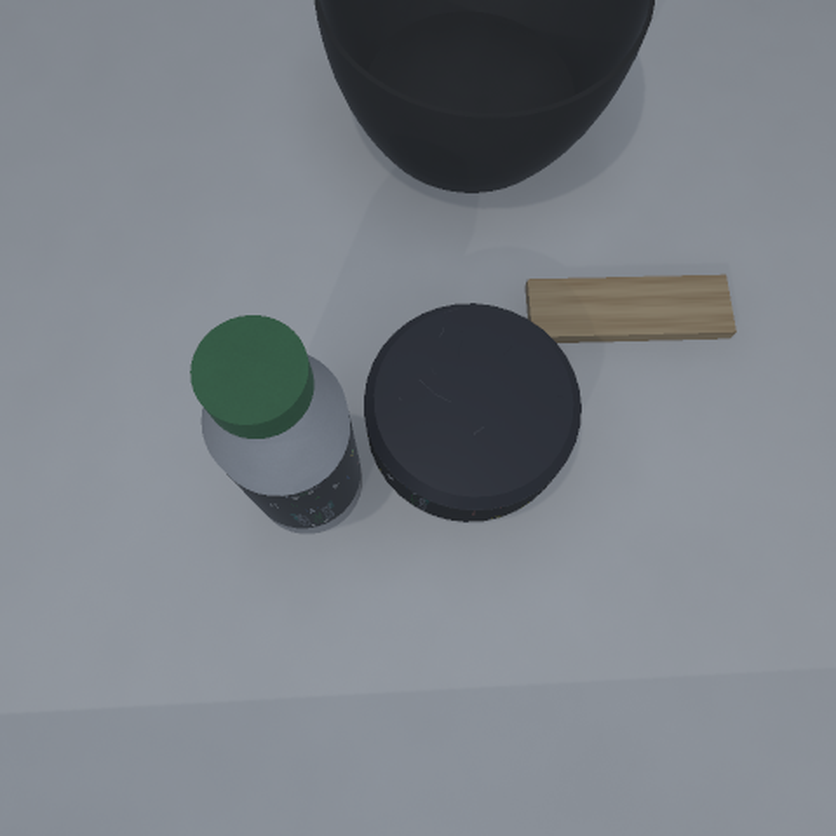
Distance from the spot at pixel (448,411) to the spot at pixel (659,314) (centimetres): 11.4 centimeters
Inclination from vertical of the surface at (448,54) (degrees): 90°
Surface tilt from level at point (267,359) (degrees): 0°
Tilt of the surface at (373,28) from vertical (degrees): 22°
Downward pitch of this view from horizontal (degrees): 72°
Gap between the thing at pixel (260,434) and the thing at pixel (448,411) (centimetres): 0.6 centimeters
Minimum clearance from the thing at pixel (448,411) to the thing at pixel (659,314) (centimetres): 0.5 centimeters
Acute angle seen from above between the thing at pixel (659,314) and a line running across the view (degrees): 2°
